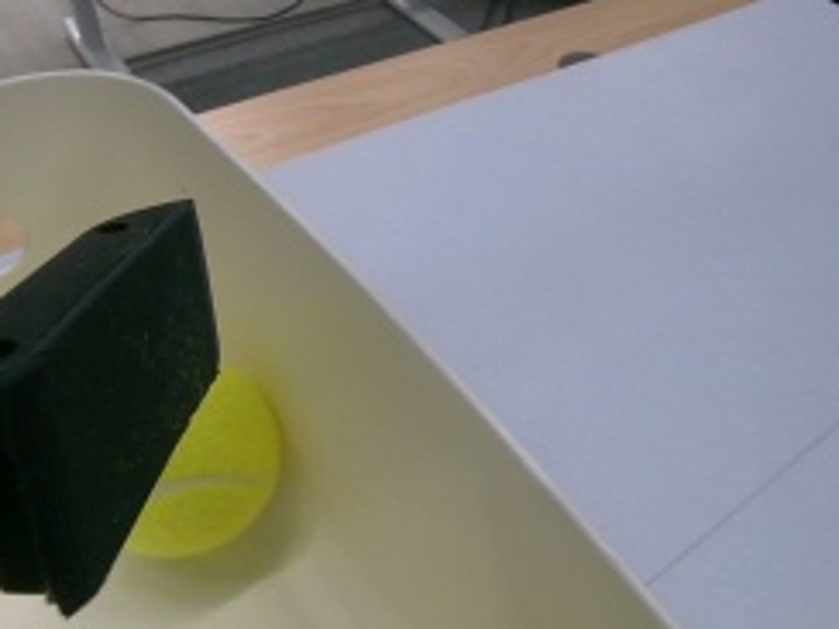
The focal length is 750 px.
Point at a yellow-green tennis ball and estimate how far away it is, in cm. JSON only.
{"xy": [221, 469], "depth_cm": 23.3}
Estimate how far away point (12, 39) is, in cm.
172.2
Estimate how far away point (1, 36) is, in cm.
172.5
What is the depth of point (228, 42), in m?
1.81
